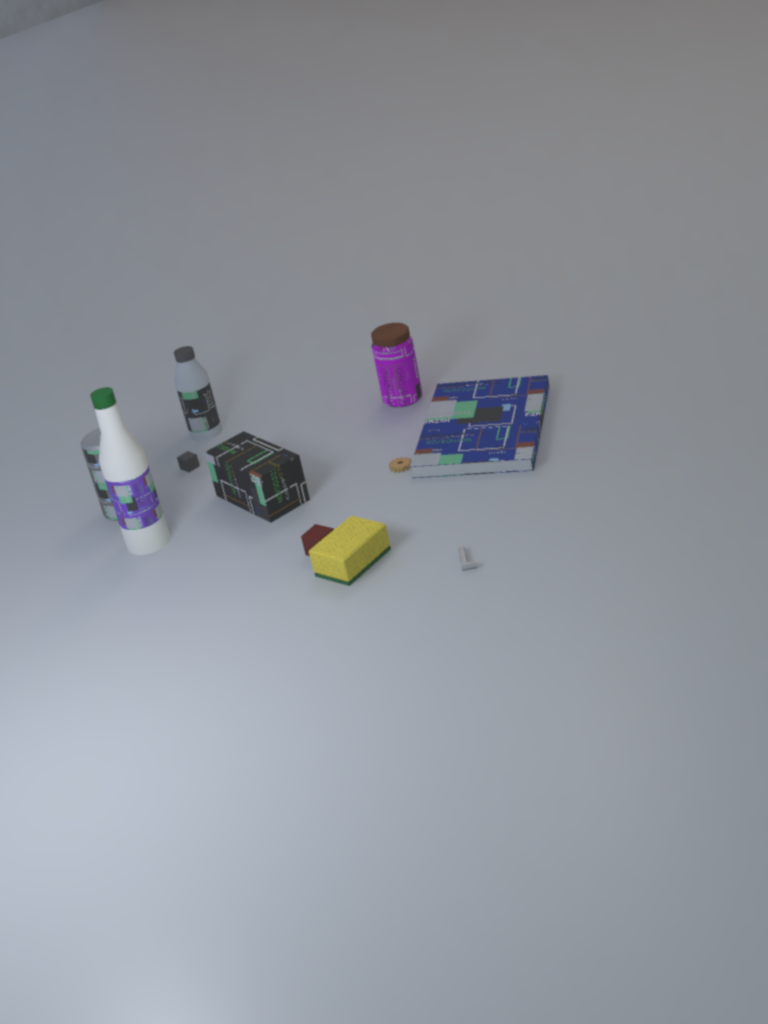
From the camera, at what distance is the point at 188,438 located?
2180 millimetres

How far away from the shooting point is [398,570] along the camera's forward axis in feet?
5.769

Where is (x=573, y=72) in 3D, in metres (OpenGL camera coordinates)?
(0.476, 1.105, -3.553)

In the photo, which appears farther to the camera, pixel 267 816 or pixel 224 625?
pixel 224 625

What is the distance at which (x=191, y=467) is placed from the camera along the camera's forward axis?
2.082 meters

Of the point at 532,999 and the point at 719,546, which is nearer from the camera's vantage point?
the point at 532,999

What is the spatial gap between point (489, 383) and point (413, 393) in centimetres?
11.5

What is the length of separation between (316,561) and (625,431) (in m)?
0.491

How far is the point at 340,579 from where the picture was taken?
1.753 metres

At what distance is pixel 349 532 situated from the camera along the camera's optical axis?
1779 millimetres

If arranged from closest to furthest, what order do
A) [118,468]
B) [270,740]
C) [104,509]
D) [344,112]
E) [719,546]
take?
[270,740]
[719,546]
[118,468]
[104,509]
[344,112]

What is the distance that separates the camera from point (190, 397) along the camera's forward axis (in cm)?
212.6

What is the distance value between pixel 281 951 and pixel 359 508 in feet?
2.481

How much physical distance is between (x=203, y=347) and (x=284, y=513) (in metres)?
0.648

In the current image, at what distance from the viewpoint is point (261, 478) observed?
1880 millimetres

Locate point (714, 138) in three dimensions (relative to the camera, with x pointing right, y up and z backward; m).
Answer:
(0.685, 0.775, -2.931)

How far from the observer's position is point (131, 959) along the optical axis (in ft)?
4.228
